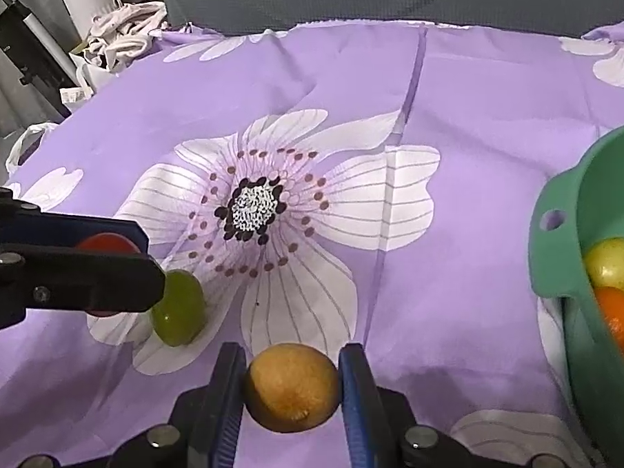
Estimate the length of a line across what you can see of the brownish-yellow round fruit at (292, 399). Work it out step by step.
Real span: about 2.4 cm
Edge pixels: (292, 342), (292, 433)
Span in the image = 433 - 342 = 91 px
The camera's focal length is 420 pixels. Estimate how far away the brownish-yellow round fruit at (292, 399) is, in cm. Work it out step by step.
Distance from the camera = focal length * real span / span in the image = 420 * 2.4 / 91 = 11.1 cm
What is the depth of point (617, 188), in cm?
17.2
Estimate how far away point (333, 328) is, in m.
0.215
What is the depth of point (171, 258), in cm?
27.4
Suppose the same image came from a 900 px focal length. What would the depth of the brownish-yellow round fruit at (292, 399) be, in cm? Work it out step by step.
Distance from the camera = focal length * real span / span in the image = 900 * 2.4 / 91 = 23.7 cm
